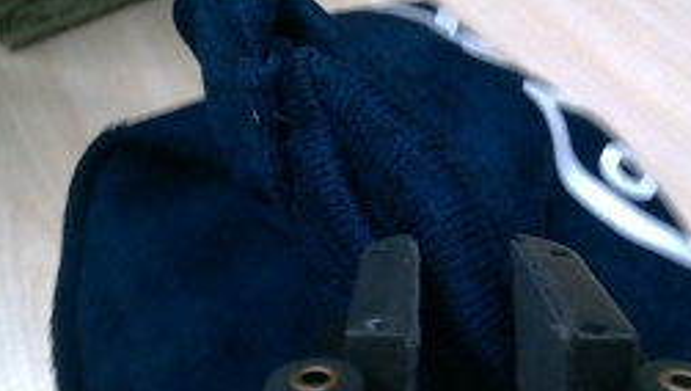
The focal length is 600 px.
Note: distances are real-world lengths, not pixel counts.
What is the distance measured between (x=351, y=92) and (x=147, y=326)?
121mm

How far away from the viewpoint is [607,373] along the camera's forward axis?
0.217ft

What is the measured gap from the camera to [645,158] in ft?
0.74

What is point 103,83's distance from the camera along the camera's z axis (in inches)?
11.59

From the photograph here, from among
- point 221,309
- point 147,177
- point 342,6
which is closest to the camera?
point 221,309

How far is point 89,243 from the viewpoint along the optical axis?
23.0 cm

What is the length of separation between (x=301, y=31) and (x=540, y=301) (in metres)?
0.10

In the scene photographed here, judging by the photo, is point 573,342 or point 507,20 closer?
point 573,342

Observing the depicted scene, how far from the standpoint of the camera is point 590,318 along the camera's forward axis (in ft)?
0.23

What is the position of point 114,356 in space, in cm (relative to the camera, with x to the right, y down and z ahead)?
(-7.5, 5.3, 20.1)

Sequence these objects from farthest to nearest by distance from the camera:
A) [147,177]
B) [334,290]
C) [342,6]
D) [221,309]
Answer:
1. [342,6]
2. [147,177]
3. [221,309]
4. [334,290]

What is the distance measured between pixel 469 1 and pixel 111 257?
0.20 meters

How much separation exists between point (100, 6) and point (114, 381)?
0.20 metres

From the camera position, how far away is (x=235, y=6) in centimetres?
13.2

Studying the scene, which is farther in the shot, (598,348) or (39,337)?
(39,337)

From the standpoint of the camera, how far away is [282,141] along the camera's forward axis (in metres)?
0.13

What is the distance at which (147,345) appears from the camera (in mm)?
201

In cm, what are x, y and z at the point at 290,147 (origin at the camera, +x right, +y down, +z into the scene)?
(-1.1, -1.0, 12.5)

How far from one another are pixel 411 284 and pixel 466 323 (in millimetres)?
15

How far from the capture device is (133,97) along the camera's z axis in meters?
0.28

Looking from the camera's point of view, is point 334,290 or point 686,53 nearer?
point 334,290

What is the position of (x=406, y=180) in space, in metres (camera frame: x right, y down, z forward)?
(0.012, -0.003, 0.112)

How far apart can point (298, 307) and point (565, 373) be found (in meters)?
0.14
